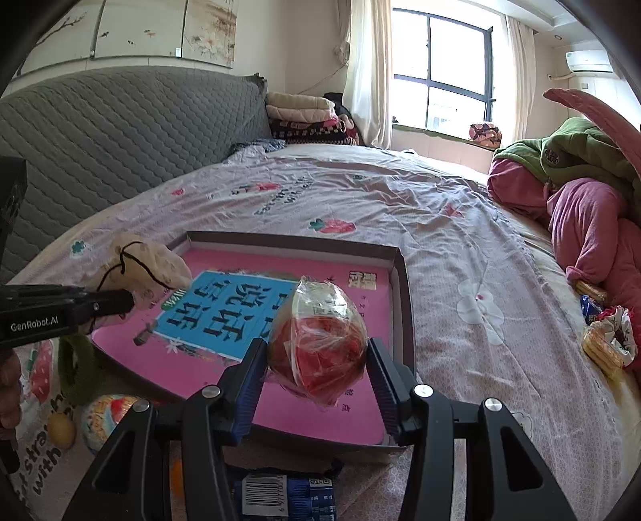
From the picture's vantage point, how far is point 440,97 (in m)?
2.27

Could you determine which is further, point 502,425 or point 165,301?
point 165,301

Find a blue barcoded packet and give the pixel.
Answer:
(285, 493)

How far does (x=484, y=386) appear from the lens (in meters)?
0.16

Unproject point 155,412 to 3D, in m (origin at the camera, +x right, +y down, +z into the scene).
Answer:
(-0.056, 0.045, 0.062)

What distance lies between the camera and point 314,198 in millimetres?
500

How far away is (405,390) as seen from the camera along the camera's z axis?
0.07 meters

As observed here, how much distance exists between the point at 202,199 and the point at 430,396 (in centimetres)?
56.0

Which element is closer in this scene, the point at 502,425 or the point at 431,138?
the point at 502,425

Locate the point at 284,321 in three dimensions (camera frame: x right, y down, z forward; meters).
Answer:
(-0.015, 0.018, 0.109)

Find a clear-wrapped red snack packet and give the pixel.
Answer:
[321, 341]

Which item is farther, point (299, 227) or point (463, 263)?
point (299, 227)

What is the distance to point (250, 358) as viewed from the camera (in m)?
0.10

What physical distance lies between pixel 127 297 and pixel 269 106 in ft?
6.24

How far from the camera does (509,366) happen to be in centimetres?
16.7

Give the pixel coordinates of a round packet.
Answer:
(108, 417)

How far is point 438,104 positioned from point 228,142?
2864mm

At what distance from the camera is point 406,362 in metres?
0.16

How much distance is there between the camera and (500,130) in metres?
1.80

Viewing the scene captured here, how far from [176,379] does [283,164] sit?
2.544 ft
